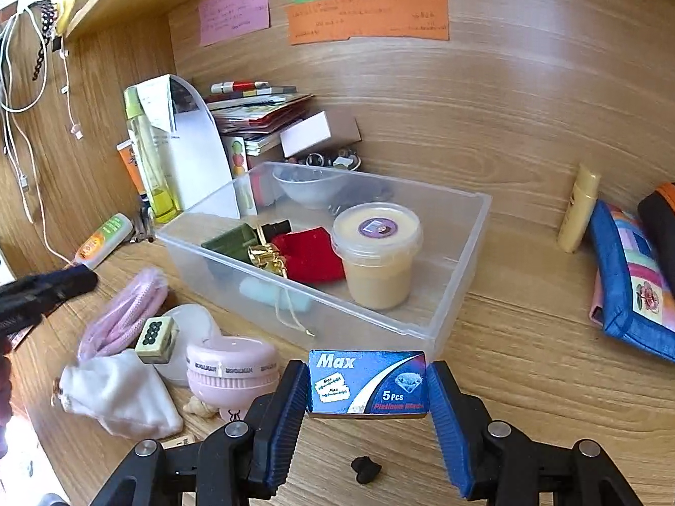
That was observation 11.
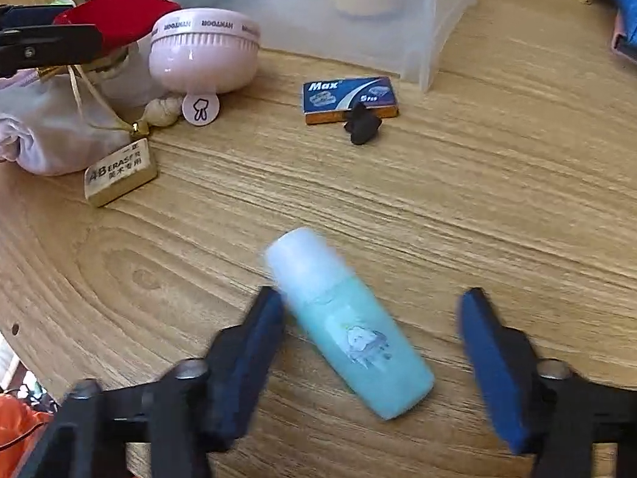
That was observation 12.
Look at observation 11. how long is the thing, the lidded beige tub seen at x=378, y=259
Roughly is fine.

0.09 meters.

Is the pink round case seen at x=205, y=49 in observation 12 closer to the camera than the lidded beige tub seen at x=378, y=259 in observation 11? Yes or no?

Yes.

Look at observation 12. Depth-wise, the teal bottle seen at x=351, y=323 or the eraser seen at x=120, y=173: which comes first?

The teal bottle.

